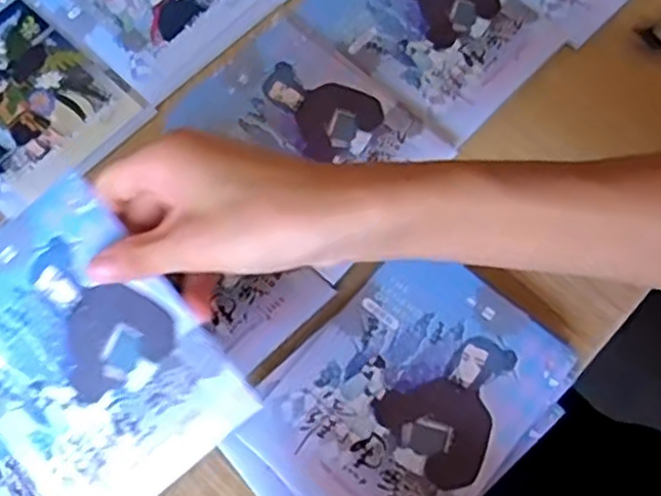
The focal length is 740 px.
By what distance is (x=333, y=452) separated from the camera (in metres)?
0.37

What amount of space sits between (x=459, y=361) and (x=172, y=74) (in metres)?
0.25

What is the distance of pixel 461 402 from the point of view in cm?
37.7

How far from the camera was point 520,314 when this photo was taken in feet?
1.29

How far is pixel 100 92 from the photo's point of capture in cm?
46.1

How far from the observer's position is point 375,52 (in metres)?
0.46

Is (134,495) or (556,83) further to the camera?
(556,83)

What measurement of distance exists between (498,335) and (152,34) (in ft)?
0.93

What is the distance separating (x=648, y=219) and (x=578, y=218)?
0.03 m

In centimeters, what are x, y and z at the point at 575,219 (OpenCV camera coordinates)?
(10.4, -1.2, 31.4)

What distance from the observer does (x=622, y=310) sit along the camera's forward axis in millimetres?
402

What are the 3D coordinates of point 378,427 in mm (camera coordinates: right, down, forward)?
(24, 89, 373)

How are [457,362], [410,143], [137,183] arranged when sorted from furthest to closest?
1. [410,143]
2. [457,362]
3. [137,183]

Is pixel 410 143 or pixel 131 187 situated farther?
pixel 410 143

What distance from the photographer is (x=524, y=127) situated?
449 millimetres

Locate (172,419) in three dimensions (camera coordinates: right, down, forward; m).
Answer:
(-0.072, 0.078, 0.345)

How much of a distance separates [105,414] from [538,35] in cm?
32.9

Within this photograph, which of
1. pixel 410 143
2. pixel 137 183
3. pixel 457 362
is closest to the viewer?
pixel 137 183

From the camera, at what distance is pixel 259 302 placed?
0.41 m

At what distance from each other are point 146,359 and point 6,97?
218mm

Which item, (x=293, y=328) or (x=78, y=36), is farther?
(x=78, y=36)

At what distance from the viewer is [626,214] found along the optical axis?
31.2cm

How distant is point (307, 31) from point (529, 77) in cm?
14.1
